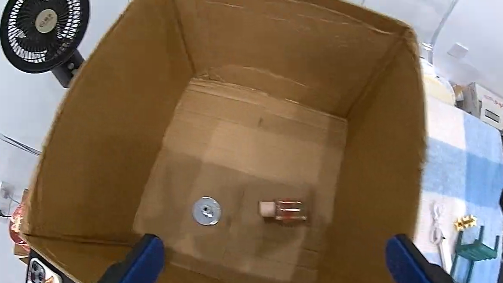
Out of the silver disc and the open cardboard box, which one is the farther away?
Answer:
the silver disc
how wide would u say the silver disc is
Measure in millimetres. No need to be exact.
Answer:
41mm
